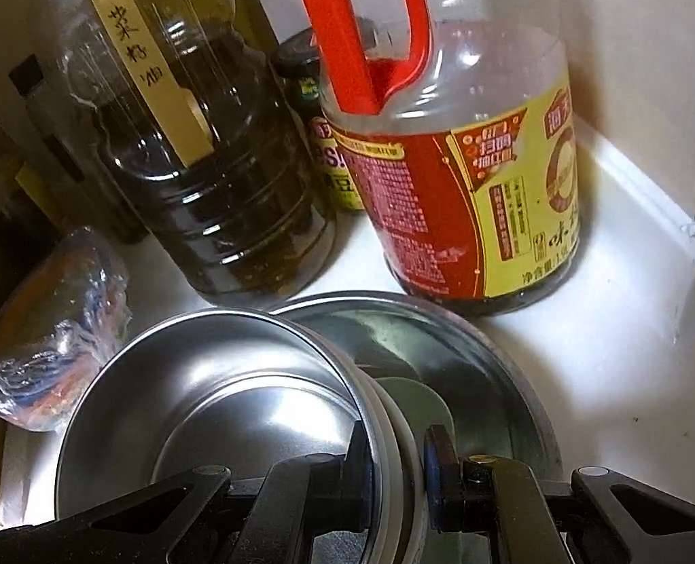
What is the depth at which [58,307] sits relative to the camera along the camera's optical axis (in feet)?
0.94

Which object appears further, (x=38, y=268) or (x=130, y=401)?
(x=38, y=268)

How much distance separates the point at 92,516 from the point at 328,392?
0.10 metres

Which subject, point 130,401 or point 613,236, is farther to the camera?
point 613,236

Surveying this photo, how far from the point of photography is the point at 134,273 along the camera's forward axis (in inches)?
16.23

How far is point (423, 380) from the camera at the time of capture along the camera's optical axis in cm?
22.7

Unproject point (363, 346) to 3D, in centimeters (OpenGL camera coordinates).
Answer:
(0.8, -3.1, -24.6)

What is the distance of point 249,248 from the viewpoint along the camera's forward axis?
30.2 centimetres

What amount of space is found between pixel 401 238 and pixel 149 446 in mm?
145

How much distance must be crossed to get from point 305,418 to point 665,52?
197 millimetres

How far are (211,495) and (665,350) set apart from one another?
0.22 meters

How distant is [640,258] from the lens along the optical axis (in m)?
0.23

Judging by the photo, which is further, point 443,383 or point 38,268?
point 38,268

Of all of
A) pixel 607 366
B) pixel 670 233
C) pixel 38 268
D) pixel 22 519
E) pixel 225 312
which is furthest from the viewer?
pixel 38 268

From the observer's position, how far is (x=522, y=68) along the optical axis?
0.17m

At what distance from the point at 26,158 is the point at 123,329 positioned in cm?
21.4

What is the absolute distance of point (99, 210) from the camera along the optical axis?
41.8 centimetres

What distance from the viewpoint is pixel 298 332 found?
0.438ft

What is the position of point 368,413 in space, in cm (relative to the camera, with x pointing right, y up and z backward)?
(0.5, -3.1, -11.6)

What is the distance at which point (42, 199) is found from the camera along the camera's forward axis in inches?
15.02

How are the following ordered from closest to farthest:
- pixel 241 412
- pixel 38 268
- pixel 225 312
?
pixel 225 312 < pixel 241 412 < pixel 38 268

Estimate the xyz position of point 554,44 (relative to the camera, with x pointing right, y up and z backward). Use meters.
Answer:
(0.082, 0.099, -0.180)

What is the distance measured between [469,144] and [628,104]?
96 mm
